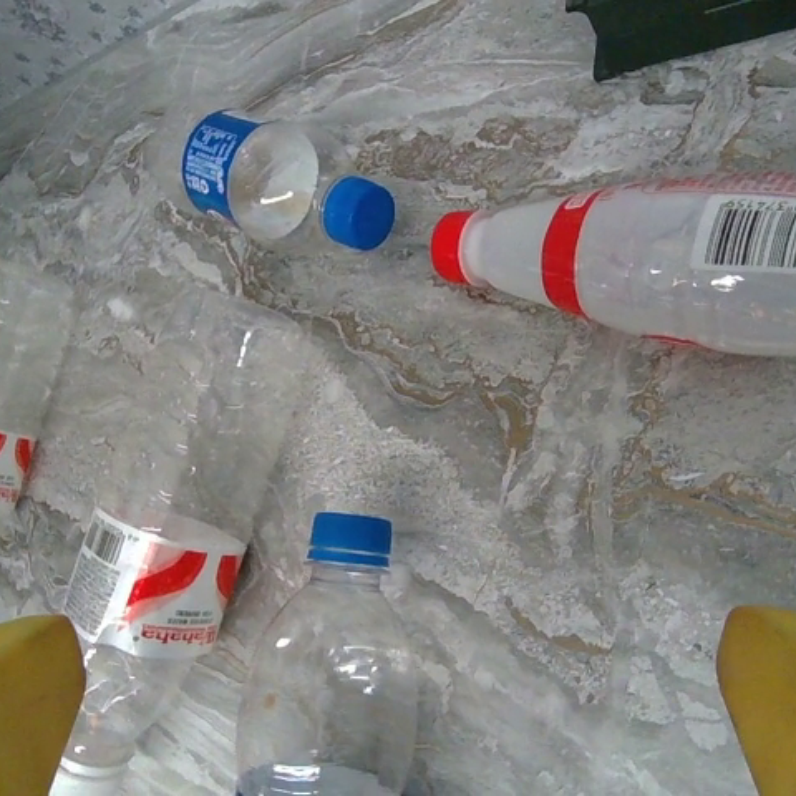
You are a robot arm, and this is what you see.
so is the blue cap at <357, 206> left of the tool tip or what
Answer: Yep.
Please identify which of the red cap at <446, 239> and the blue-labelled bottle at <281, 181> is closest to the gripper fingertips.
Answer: Of the red cap at <446, 239> and the blue-labelled bottle at <281, 181>, the one with less distance to the fingertips is the red cap.
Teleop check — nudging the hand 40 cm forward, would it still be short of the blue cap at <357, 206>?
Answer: Nope.
